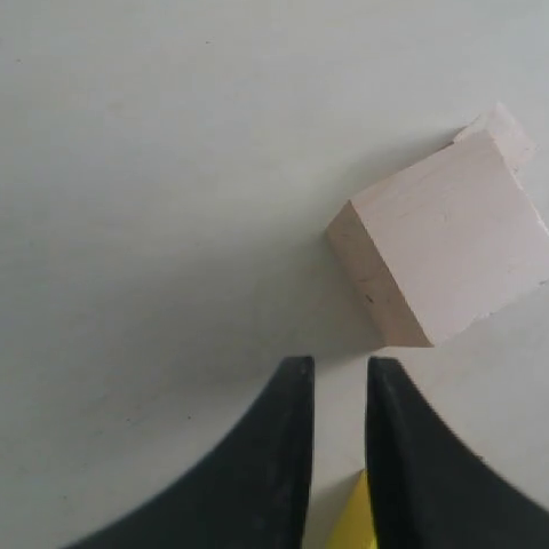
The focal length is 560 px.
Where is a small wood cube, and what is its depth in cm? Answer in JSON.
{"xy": [446, 240], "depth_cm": 25.9}
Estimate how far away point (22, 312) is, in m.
0.292
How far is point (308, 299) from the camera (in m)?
0.322
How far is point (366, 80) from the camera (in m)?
0.351
